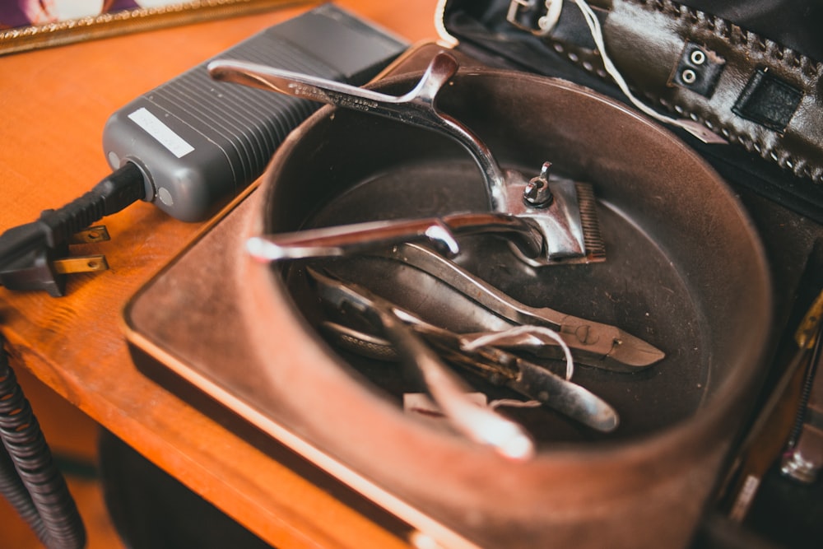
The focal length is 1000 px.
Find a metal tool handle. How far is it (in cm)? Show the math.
Location: (378, 104)
Edge pixels: (208, 64), (499, 168)
Span in pixels = √((499 − 208)² + (168 − 64)²) = 309 px
Real span ≈ 10.7 cm
Depth = focal length × real span ÷ span in pixels = 1000 × 10.7 ÷ 309 = 34.6 cm
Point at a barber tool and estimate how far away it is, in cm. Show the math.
Location: (504, 190)
Edge pixels: (211, 62), (603, 246)
Span in pixels = √((603 − 211)² + (246 − 62)²) = 433 px
Real span ≈ 15.5 cm
Depth = focal length × real span ÷ span in pixels = 1000 × 15.5 ÷ 433 = 35.8 cm
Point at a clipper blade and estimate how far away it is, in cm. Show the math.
Location: (590, 224)
Edge pixels: (583, 183), (597, 262)
Span in pixels = √((597 − 583)² + (262 − 183)²) = 80 px
Real span ≈ 2.9 cm
Depth = focal length × real span ÷ span in pixels = 1000 × 2.9 ÷ 80 = 36.2 cm
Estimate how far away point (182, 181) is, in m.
0.361
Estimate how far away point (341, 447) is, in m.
0.290
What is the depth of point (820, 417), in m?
0.304
